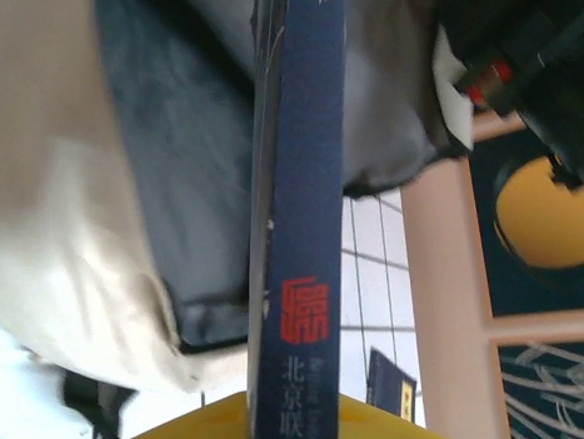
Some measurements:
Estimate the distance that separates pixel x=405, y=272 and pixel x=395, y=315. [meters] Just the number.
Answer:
0.096
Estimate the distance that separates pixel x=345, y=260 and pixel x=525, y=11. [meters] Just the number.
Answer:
0.446
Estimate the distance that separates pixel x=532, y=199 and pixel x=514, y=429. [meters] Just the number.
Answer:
0.360
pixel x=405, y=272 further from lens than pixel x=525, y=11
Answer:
yes
